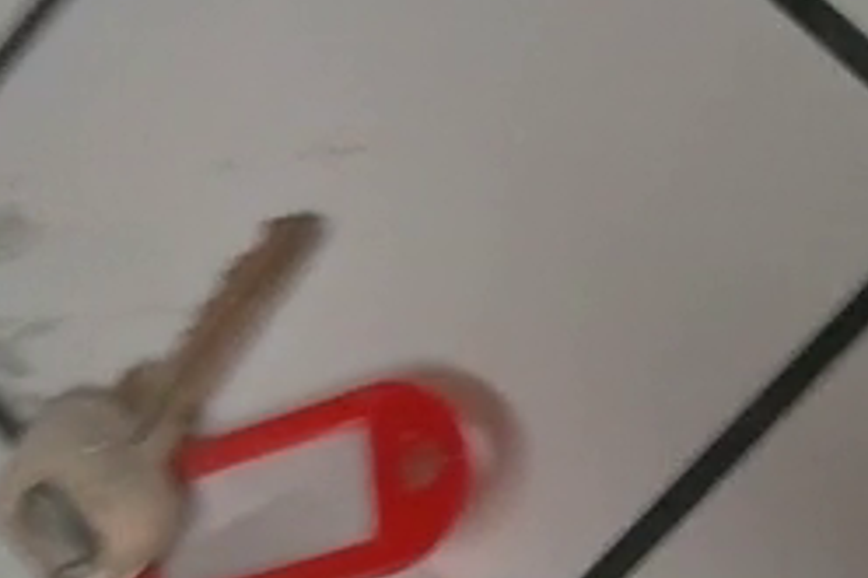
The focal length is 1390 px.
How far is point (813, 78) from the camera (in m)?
0.147
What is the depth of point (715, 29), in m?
0.150
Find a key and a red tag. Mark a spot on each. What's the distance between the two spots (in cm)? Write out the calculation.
Key: at (89, 502), depth ≈ 16.6 cm
Red tag: at (316, 502), depth ≈ 15.9 cm
Gap in the image plane ≈ 2.9 cm
Depth gap = 16.6 - 15.9 = 0.7 cm
Total distance = √(gap in the image plane² + depth gap²) = √(2.9² + 0.7²) = 3.0 cm
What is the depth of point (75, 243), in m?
0.168
